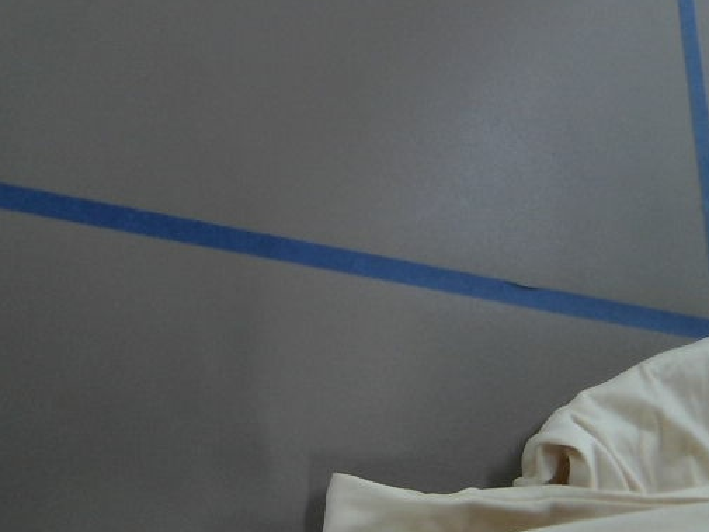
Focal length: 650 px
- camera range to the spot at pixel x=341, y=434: 23.8 cm
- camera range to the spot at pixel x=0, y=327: 22.3 cm
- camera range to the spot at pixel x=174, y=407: 22.7 cm
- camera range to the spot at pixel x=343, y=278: 25.9 cm
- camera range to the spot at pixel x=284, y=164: 27.0 cm
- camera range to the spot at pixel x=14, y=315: 22.5 cm
